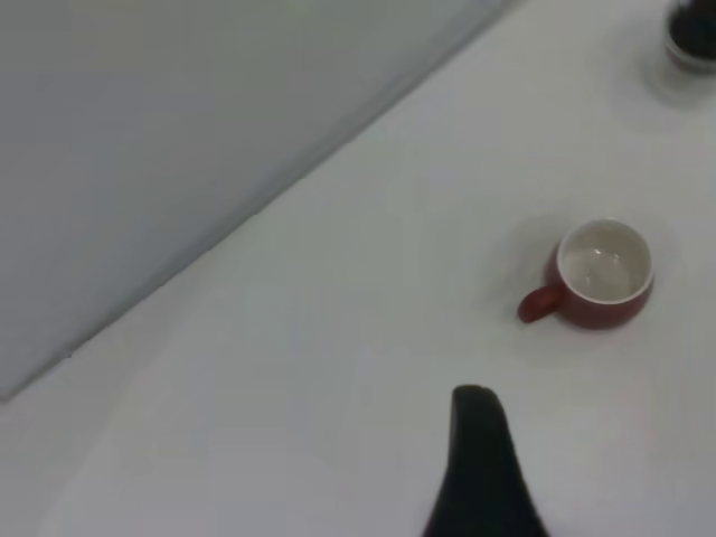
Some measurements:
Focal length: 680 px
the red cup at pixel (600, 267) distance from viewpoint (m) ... 0.653
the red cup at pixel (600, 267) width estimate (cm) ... 8.8
